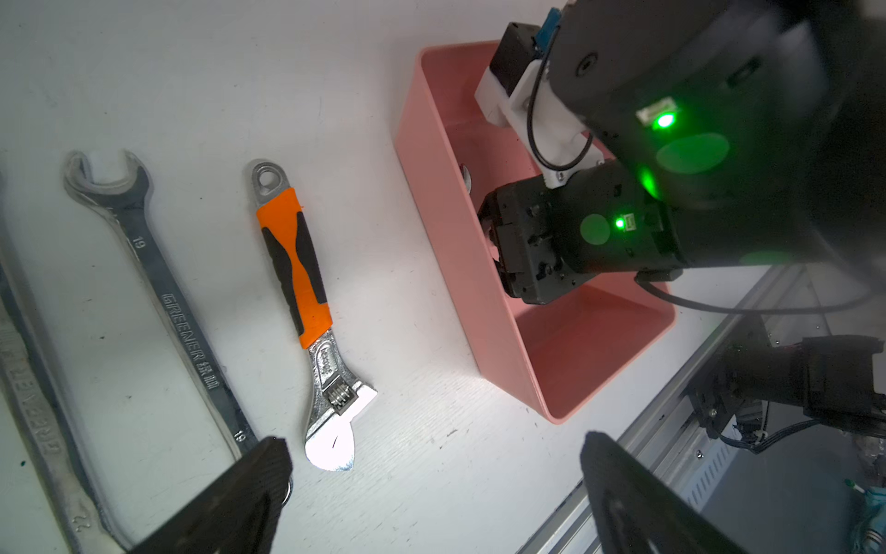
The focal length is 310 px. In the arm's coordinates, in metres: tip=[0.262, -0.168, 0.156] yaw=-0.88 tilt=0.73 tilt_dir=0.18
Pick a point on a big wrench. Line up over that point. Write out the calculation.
Big wrench: pixel (118, 199)
Where the gripper would land: (361, 380)
Offset right in the picture: about -0.142 m
Offset up in the picture: about 0.104 m
Picture right, in the arm's axes = (cos(yaw), sin(yaw)) = (cos(-0.88), sin(-0.88)) = (0.637, -0.771)
Picture up, in the arm's axes = (-sin(yaw), cos(yaw)) = (0.771, 0.637)
Move = offset right * picture right + offset up * picture up = -0.142 * (0.637, -0.771) + 0.104 * (0.771, 0.637) = (-0.010, 0.176) m
Goal = tip + move = (0.262, -0.168) + (-0.010, 0.176) = (0.252, 0.008) m
Length of the move = sqrt((-0.010)^2 + 0.176^2) = 0.176 m
Lined up before the move (within 0.02 m)? 0.176 >= 0.02, so no
